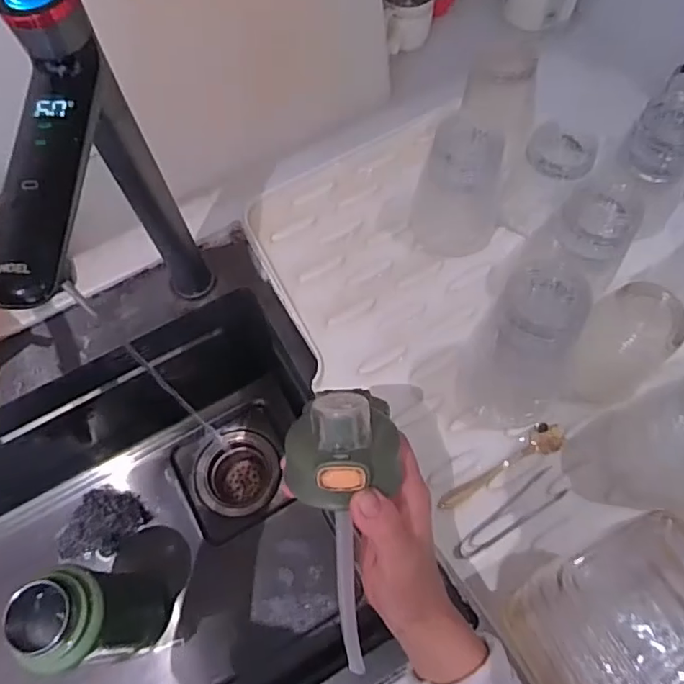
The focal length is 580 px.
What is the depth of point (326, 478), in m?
0.321
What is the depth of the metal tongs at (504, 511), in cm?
47.5
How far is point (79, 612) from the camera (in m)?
0.532
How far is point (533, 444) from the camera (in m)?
0.490
